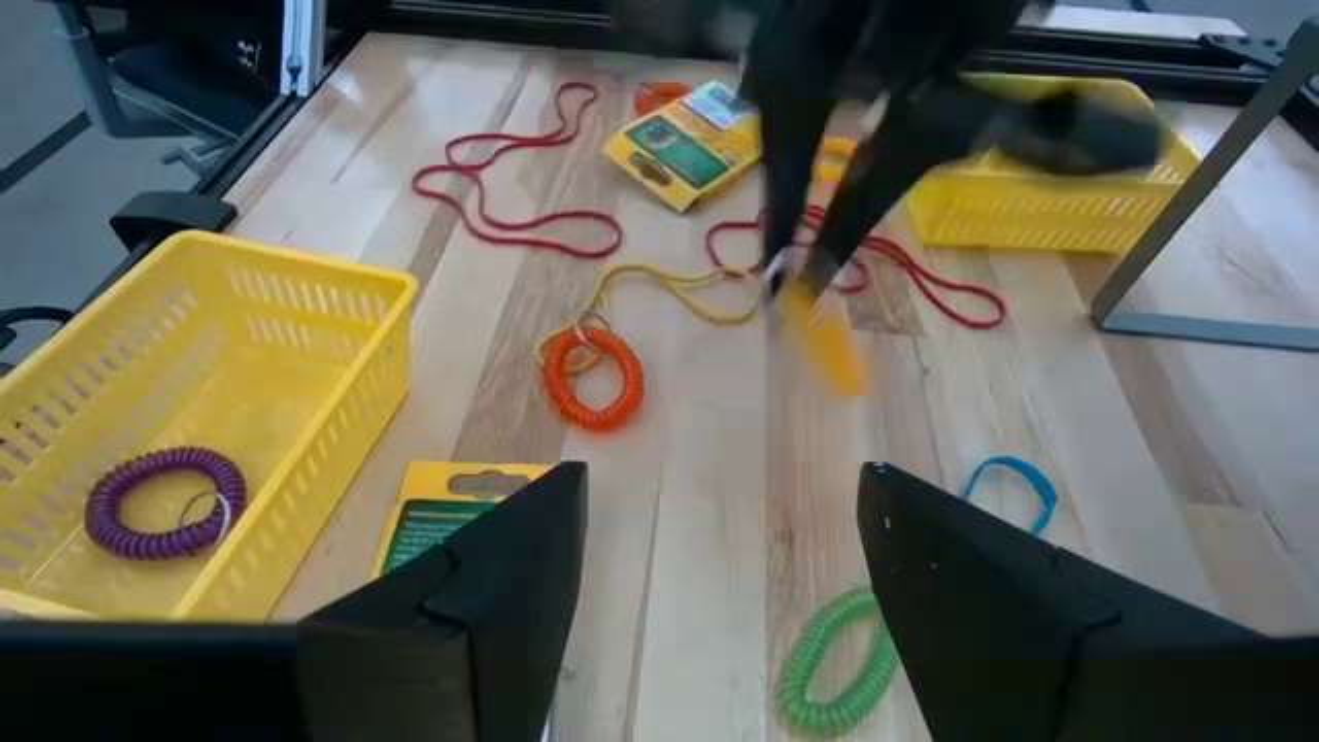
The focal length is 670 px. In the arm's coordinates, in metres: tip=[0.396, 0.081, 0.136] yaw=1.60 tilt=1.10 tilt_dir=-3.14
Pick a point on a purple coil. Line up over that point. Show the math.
Purple coil: at (167, 497)
Going straight down, the gripper lands at: (673, 735)
Offset right in the picture: about -0.199 m
Offset up in the picture: about 0.081 m
Picture right, in the arm's axes = (cos(yaw), sin(yaw)) = (cos(1.60), sin(1.60)) = (-0.029, 1.000)
Picture up, in the arm's axes = (-sin(yaw), cos(yaw)) = (-1.000, -0.029)
Move = offset right * picture right + offset up * picture up = -0.199 * (-0.029, 1.000) + 0.081 * (-1.000, -0.029) = (-0.075, -0.201) m
Target = tip + move = (0.396, 0.081) + (-0.075, -0.201) = (0.321, -0.120) m
Distance to move = sqrt((-0.075)^2 + (-0.201)^2) = 0.215 m
Already lined up (within 0.02 m)? 0.215 >= 0.02, so no
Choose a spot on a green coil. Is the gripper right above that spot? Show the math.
Green coil: at (837, 650)
Going straight down, the gripper lands at: (673, 735)
Offset right in the picture: about 0.060 m
Offset up in the picture: about 0.028 m
Picture right, in the arm's axes = (cos(yaw), sin(yaw)) = (cos(1.60), sin(1.60)) = (-0.029, 1.000)
Picture up, in the arm's axes = (-sin(yaw), cos(yaw)) = (-1.000, -0.029)
Move = offset right * picture right + offset up * picture up = 0.060 * (-0.029, 1.000) + 0.028 * (-1.000, -0.029) = (-0.030, 0.059) m
Target = tip + move = (0.396, 0.081) + (-0.030, 0.059) = (0.366, 0.140) m
Distance to move = sqrt((-0.030)^2 + 0.059^2) = 0.066 m
Lined up (within 0.02 m)? 0.066 >= 0.02, so no
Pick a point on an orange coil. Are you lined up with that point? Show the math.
Orange coil: at (594, 380)
Going straight down, the gripper lands at: (673, 735)
Offset right in the picture: about -0.036 m
Offset up in the picture: about 0.150 m
Picture right, in the arm's axes = (cos(yaw), sin(yaw)) = (cos(1.60), sin(1.60)) = (-0.029, 1.000)
Picture up, in the arm's axes = (-sin(yaw), cos(yaw)) = (-1.000, -0.029)
Move = offset right * picture right + offset up * picture up = -0.036 * (-0.029, 1.000) + 0.150 * (-1.000, -0.029) = (-0.149, -0.040) m
Target = tip + move = (0.396, 0.081) + (-0.149, -0.040) = (0.247, 0.041) m
Distance to move = sqrt((-0.149)^2 + (-0.040)^2) = 0.154 m
Lined up (within 0.02 m)? 0.154 >= 0.02, so no
